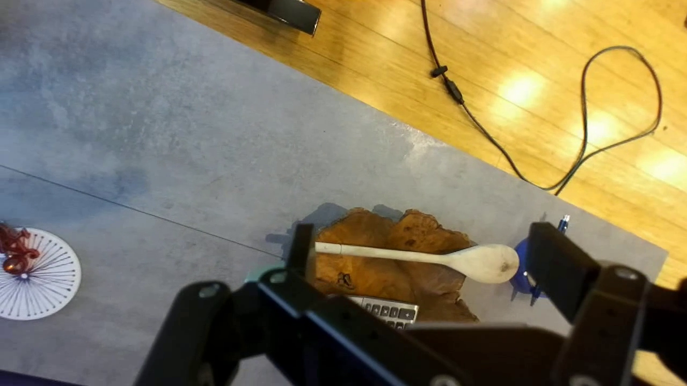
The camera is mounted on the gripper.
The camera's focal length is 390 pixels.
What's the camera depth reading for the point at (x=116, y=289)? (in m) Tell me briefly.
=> Somewhere near 0.470 meters.
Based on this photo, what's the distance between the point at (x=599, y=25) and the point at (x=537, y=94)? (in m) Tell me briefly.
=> About 0.316 meters apart.
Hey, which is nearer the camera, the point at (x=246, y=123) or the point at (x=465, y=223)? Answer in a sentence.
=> The point at (x=246, y=123) is in front.
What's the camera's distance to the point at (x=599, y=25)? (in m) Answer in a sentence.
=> That's 1.336 meters.
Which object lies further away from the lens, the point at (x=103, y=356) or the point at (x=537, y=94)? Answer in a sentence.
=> I think the point at (x=537, y=94).
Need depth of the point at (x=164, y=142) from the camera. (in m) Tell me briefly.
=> Depth: 0.457 meters.
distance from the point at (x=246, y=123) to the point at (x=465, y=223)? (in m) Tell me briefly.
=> Roughly 0.334 meters in a straight line.
